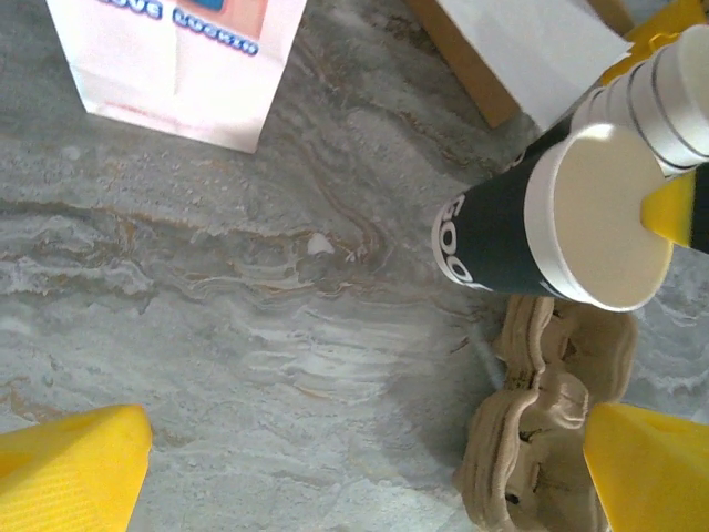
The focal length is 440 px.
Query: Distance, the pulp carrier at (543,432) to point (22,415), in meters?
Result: 0.350
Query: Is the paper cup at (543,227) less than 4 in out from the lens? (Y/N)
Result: N
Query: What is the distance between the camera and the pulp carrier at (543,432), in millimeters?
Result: 333
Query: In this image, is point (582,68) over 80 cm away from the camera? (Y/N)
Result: N
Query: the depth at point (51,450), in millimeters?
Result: 70
